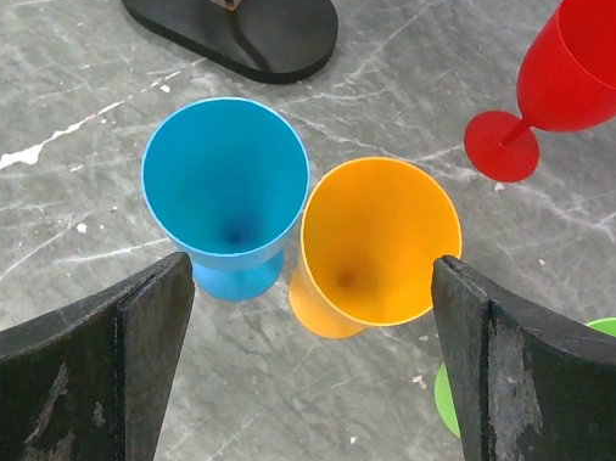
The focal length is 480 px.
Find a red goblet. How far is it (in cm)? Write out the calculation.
Position in the image: (606, 50)
Endpoints: (535, 37), (594, 126)
Span in the image = √((594 - 535)² + (126 - 37)²) = 107 px
True span ≈ 7.2 cm
Distance = focal length · true span / span in the image = 480 · 7.2 / 107 = 32.3 cm
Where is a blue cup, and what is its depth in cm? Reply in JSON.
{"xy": [225, 175], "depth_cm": 30.5}
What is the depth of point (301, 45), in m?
0.44
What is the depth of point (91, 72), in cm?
42.5
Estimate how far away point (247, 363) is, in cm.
36.2
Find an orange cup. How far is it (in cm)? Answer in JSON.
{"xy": [379, 220], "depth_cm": 30.0}
